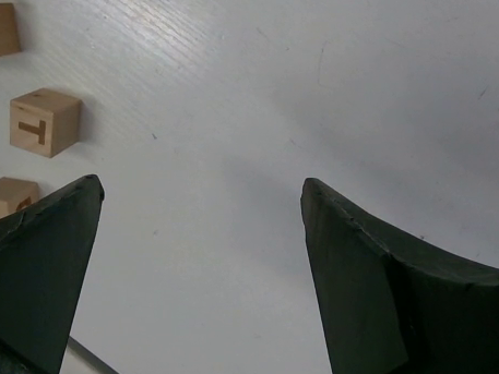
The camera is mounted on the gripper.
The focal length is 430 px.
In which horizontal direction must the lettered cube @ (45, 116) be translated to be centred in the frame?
right
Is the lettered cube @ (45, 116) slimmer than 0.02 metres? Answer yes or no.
no
